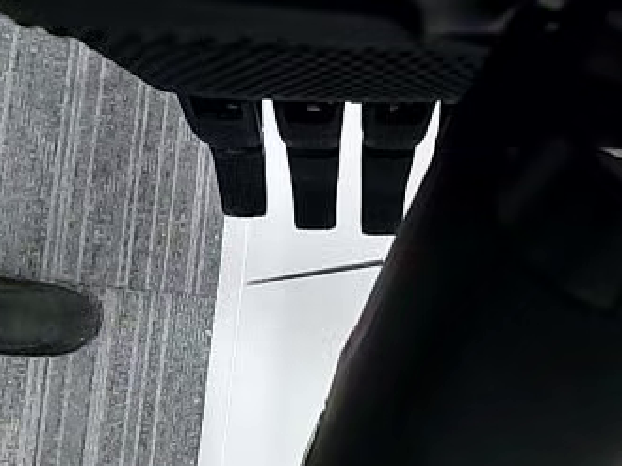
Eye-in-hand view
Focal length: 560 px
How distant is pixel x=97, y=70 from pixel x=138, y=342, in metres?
0.274 m
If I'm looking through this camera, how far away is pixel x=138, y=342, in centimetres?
57.5 cm
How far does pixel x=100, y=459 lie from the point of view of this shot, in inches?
21.6 in
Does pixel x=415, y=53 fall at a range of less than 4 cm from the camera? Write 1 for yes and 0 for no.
0
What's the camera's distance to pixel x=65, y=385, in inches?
21.4 in
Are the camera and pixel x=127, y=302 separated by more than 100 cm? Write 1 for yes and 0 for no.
0
